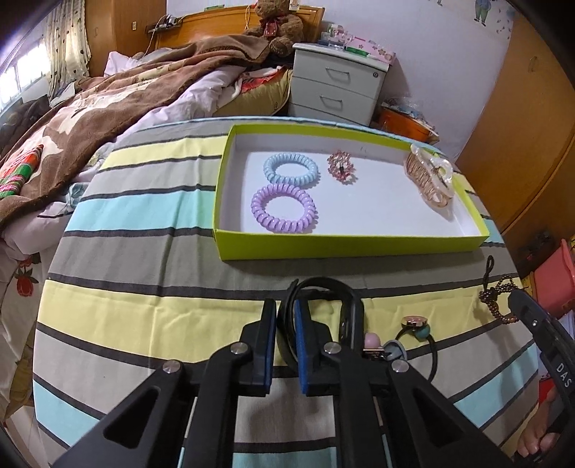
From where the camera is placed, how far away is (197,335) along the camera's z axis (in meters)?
0.126

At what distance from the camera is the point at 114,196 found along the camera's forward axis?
0.598 ft

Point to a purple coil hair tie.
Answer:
(284, 208)

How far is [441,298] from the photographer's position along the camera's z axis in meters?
0.157

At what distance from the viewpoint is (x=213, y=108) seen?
54.3 cm

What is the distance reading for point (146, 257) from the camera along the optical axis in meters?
0.150

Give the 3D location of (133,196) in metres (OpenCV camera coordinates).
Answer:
(-0.154, -0.052, 0.183)

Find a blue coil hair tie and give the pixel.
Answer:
(291,169)

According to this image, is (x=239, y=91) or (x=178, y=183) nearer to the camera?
(x=178, y=183)

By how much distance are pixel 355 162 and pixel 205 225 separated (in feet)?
0.610

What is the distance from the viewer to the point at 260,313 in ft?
0.457

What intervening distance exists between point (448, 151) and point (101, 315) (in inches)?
64.70

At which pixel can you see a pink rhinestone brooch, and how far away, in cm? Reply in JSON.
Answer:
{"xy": [340, 167], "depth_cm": 22.6}

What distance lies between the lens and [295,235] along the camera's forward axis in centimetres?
13.5

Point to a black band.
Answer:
(344, 305)

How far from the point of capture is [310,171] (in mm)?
209

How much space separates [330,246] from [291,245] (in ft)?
0.089

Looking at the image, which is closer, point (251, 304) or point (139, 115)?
point (251, 304)

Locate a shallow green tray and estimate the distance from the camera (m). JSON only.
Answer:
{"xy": [323, 248], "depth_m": 0.150}

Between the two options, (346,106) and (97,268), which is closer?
(97,268)

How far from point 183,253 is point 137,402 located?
124mm

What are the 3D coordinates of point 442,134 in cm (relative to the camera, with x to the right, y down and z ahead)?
(97.5, -70.2, 97.3)

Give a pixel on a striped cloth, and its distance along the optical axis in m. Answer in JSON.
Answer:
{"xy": [150, 259], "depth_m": 0.149}
